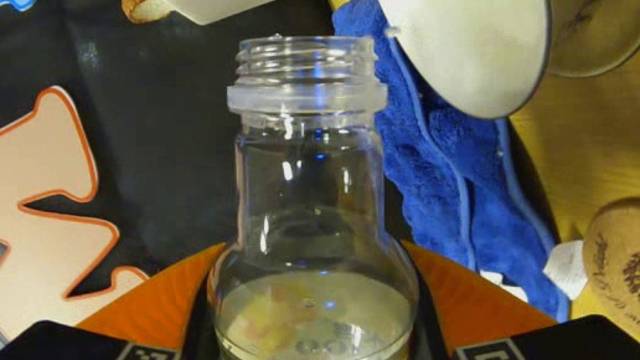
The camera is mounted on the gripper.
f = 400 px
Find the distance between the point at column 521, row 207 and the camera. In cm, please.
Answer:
Measured from the camera, the point at column 521, row 207 is 22.0 cm away.
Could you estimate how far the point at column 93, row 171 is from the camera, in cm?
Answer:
From the lens, the point at column 93, row 171 is about 39.3 cm away.
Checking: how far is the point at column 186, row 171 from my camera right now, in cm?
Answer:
The point at column 186, row 171 lies at roughly 41.5 cm from the camera.
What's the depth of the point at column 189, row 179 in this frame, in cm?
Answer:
From where the picture was taken, the point at column 189, row 179 is about 41.7 cm away.
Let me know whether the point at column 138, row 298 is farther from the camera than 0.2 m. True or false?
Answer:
false
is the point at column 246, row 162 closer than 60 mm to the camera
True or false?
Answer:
false
